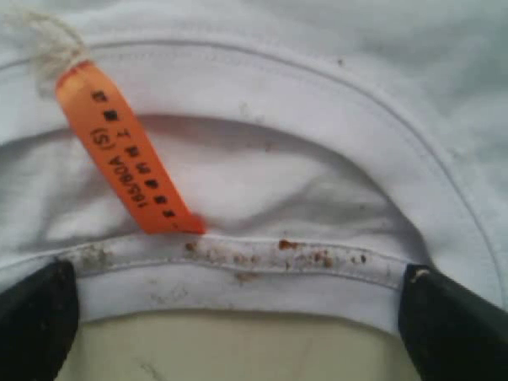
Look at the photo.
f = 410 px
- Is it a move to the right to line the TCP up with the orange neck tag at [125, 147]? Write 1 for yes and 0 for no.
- 0
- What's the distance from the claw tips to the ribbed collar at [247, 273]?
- 6 mm
